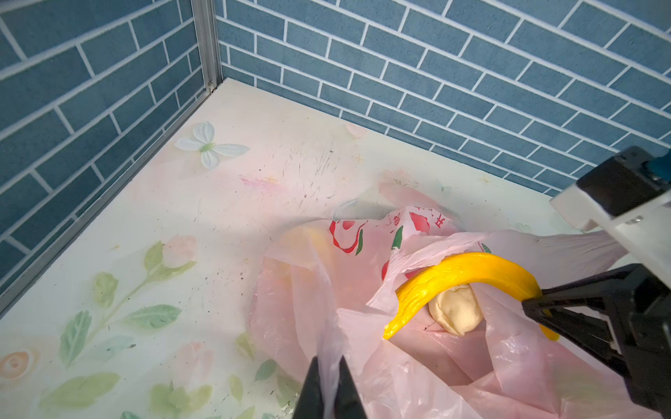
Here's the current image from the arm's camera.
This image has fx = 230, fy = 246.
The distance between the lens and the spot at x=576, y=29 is forty centimetres.
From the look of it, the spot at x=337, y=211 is forty-one centimetres from the camera.
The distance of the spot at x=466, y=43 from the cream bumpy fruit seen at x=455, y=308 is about forty-six centimetres.
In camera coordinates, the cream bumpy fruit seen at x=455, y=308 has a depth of twenty-nine centimetres.
